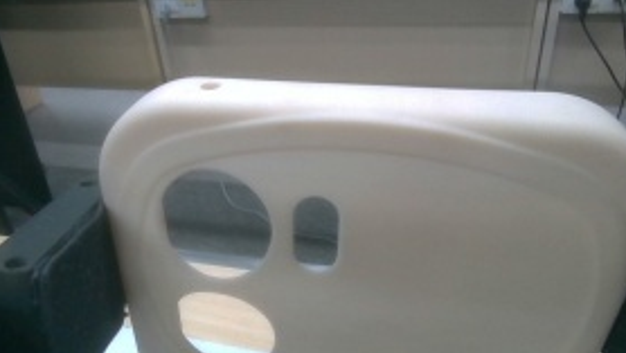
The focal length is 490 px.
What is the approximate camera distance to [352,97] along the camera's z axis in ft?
0.229

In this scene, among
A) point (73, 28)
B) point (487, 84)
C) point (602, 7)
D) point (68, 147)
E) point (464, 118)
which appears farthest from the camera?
point (68, 147)

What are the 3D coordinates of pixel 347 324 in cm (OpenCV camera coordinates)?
(0.5, 2.4, 7.9)

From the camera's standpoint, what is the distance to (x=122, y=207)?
0.253ft

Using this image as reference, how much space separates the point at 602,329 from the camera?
76mm

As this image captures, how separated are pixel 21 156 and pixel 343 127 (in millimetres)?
1533

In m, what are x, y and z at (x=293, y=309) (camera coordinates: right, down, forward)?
(-0.003, 0.021, 0.079)

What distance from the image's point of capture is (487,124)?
0.066 m

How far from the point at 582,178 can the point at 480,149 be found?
14mm

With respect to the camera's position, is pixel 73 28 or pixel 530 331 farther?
pixel 73 28

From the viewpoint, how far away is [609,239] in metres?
0.069

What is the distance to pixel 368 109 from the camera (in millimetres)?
67

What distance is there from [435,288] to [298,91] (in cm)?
3.6

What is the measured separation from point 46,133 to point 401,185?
102.26 inches

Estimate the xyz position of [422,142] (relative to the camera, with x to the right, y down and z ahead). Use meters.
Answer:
(0.015, -0.005, 0.066)

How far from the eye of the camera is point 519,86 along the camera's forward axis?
4.774 feet

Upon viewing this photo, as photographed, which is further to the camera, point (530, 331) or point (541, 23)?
point (541, 23)

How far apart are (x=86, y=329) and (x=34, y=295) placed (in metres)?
0.014

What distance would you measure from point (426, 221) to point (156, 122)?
0.042 meters

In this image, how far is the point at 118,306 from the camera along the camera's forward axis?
84 millimetres

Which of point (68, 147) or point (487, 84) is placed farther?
point (68, 147)

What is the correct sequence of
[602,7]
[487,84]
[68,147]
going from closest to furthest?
1. [602,7]
2. [487,84]
3. [68,147]

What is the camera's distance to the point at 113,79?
5.751 ft
